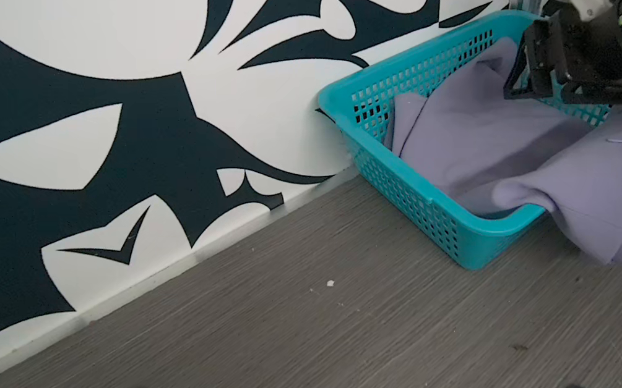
Question: The spot at pixel <599, 238> and the spot at pixel <561, 196>: distance in mm?
Answer: approx. 41mm

Question: Could you check which is nearer to the camera, the spot at pixel <203, 232> or the spot at pixel <561, 196>?
Answer: the spot at pixel <561, 196>

Question: For my depth test, please say which of the spot at pixel <612, 65> and the spot at pixel <170, 126> is the farther object.
Answer: the spot at pixel <170, 126>

Question: what is distance between the spot at pixel <67, 185> and the spot at pixel <170, 126>
Report lengths in mm.
Answer: approx. 101mm

Question: Can you tell how far the spot at pixel <67, 185> is from the camera in mm?
Answer: approx. 393mm

